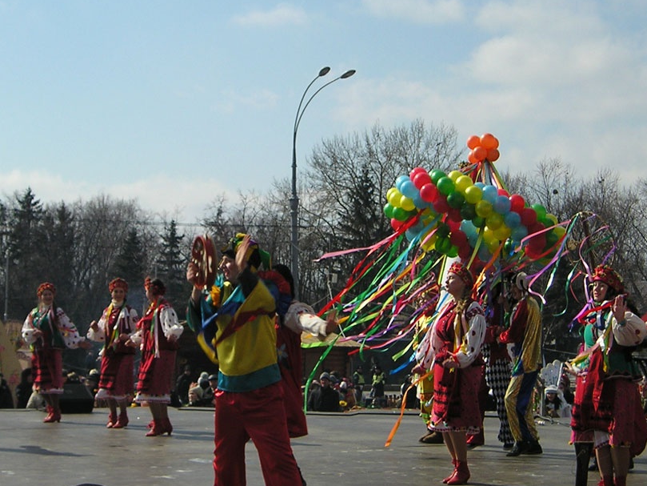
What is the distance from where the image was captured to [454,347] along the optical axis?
895 centimetres

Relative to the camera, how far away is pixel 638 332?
7671 millimetres

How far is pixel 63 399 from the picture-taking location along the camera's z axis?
16737 millimetres

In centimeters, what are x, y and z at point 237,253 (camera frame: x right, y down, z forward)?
(-50, 6, 637)

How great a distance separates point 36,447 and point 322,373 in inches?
584

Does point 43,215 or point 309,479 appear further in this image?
point 43,215

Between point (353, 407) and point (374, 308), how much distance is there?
10681mm

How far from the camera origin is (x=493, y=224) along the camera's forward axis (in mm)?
10688

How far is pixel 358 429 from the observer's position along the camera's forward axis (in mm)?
14731

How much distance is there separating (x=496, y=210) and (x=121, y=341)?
5.69 m

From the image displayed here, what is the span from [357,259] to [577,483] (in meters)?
37.7

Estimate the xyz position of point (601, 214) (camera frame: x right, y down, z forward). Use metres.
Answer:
(10.46, -1.08, 40.79)

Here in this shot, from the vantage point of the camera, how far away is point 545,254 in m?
11.1

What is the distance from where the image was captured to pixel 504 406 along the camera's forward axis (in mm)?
11395

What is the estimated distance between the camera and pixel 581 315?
8963 millimetres

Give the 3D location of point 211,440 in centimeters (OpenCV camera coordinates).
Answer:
(-129, 228, 1248)

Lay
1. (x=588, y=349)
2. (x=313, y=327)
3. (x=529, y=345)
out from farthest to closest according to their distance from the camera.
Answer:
(x=529, y=345)
(x=588, y=349)
(x=313, y=327)

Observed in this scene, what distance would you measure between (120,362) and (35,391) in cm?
210

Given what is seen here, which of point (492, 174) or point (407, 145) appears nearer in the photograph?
point (492, 174)

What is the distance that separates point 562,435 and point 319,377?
10.6m

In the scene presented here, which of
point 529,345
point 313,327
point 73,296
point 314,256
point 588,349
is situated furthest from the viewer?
point 73,296

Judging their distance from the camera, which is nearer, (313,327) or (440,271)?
(313,327)

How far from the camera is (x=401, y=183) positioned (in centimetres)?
1092
